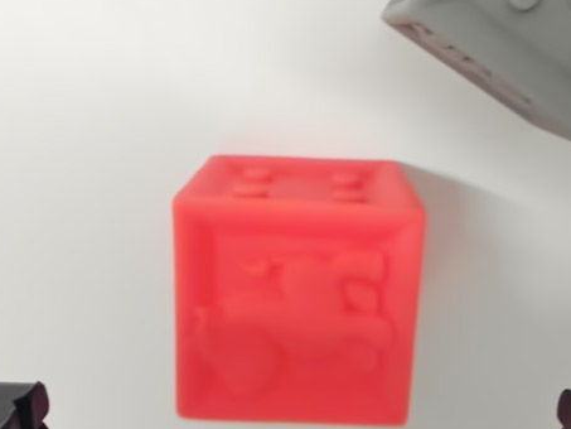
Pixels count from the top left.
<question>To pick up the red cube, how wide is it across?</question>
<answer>5.3 centimetres</answer>
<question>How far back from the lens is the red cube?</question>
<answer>13.9 centimetres</answer>
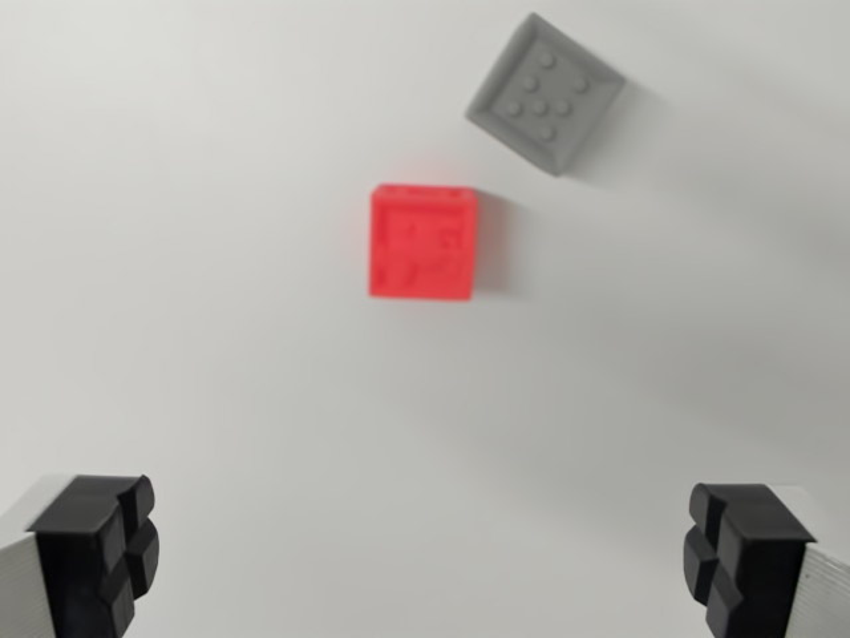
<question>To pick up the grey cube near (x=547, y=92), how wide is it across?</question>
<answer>5.6 centimetres</answer>
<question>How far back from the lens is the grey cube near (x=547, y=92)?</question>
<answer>32.8 centimetres</answer>
